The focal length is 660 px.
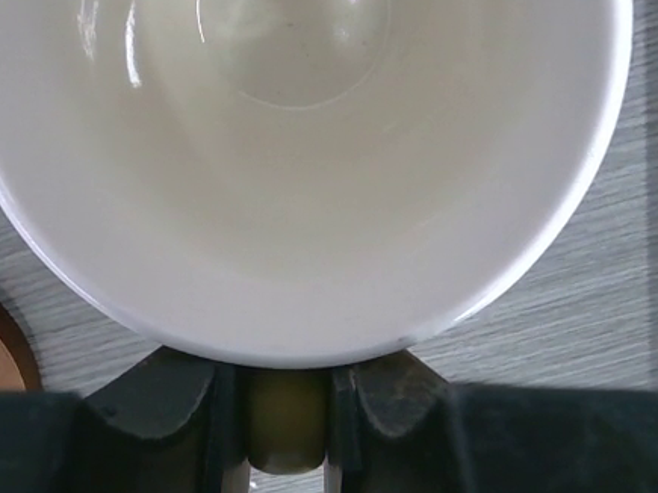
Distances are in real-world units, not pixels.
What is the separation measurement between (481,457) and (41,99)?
7.7cm

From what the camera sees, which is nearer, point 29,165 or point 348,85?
point 29,165

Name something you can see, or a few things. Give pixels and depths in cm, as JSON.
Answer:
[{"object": "pale yellow mug", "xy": [291, 71], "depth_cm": 17.2}]

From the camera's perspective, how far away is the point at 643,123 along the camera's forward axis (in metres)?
0.192

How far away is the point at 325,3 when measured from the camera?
0.165 metres

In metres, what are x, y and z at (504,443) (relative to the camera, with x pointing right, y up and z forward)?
(0.009, -0.010, 0.033)

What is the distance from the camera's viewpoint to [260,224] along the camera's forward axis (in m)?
0.110

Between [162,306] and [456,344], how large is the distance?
14.8 centimetres

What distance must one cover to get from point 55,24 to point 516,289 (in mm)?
164

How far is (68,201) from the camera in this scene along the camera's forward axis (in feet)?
0.284

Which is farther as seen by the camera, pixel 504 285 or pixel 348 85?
pixel 348 85

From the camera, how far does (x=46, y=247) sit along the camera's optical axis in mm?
81

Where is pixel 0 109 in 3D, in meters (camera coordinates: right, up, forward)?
(-0.041, 0.017, 0.078)

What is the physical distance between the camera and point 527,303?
0.214 meters

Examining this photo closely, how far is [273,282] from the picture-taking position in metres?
0.099

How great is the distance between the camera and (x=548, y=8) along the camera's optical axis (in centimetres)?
8.6

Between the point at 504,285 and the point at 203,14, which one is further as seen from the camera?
the point at 203,14

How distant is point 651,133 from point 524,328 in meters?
0.071
